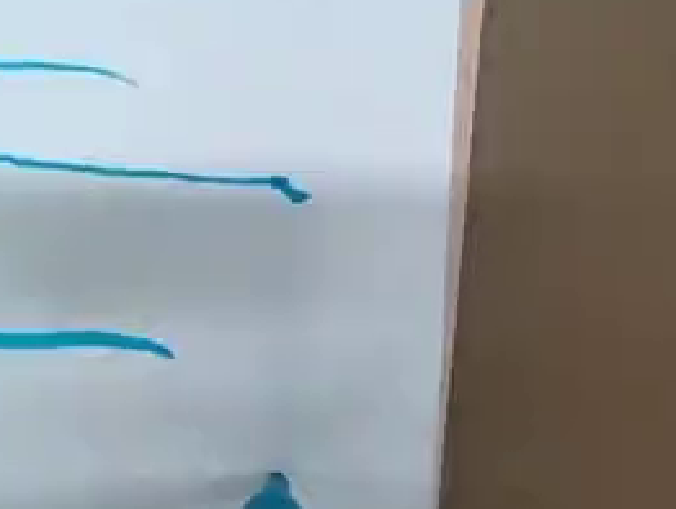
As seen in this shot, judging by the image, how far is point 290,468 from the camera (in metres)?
0.27

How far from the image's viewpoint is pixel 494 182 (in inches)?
10.21

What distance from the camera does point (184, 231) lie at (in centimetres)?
25.0

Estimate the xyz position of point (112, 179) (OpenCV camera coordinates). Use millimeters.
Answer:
(-55, -18, 244)

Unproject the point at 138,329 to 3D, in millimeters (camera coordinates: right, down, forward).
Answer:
(-51, 19, 253)

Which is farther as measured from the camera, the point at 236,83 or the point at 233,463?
the point at 233,463

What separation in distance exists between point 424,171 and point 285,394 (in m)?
0.07

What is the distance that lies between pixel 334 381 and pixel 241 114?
0.07 meters

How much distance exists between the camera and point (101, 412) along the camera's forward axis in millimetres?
257

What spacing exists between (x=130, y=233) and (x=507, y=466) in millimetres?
122

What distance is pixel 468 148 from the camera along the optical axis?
256 mm

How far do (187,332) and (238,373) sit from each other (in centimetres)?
1.8

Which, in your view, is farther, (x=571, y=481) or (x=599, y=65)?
(x=571, y=481)

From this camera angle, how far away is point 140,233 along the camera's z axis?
0.25 m

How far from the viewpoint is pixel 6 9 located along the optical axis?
233 mm

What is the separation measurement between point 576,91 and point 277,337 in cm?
9.7

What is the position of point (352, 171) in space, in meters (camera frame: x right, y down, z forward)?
(0.003, -0.020, 0.252)

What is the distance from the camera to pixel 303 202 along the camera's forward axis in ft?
0.83

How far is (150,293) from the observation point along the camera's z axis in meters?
0.25

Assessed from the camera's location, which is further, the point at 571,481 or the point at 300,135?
the point at 571,481

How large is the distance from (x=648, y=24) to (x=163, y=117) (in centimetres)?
12.1
